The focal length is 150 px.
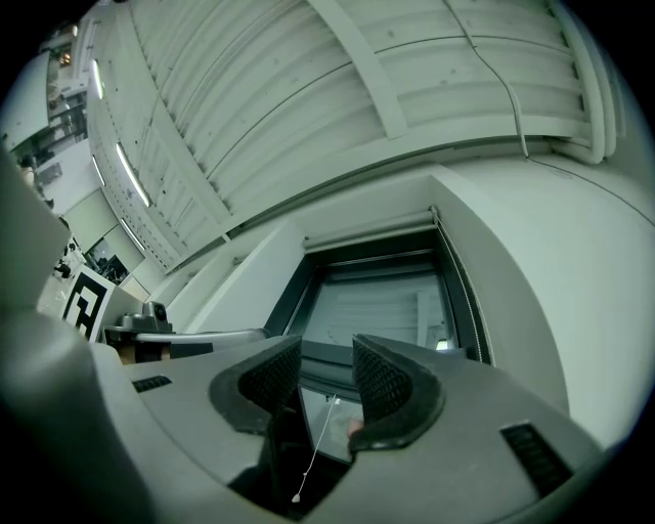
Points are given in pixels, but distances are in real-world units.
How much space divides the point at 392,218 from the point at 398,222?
4.3 cm

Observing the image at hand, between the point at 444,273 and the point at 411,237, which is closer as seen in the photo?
the point at 444,273

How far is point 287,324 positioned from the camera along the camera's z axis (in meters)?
0.75

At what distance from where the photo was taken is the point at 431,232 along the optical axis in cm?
66.1

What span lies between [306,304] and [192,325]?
60.6 centimetres

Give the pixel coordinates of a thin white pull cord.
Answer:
(319, 441)

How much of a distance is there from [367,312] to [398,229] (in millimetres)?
465

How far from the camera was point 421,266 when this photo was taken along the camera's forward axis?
809mm

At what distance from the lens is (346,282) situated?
1024 mm

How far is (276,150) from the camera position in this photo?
3.130 feet

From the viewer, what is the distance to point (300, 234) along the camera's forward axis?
3.176 feet

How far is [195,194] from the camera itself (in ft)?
3.95

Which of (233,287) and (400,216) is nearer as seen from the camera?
(233,287)

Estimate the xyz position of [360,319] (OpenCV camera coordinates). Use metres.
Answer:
(0.183, 0.320, 0.798)

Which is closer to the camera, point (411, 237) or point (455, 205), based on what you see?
point (455, 205)

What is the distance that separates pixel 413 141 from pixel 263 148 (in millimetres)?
1007

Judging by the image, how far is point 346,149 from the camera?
0.84m

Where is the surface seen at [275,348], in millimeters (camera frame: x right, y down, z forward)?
(-30, 51, 80)
